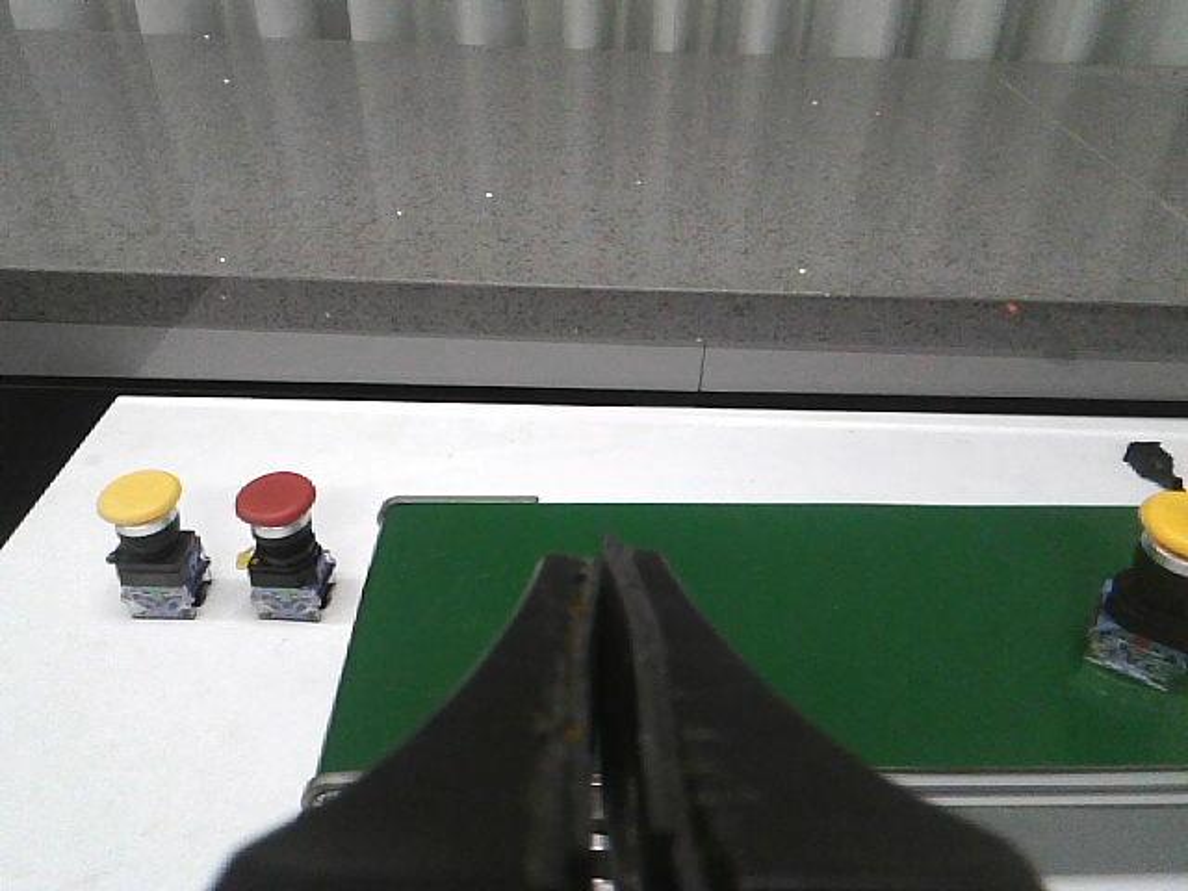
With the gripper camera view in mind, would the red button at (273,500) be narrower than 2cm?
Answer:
No
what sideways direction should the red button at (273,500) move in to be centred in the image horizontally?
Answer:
Right
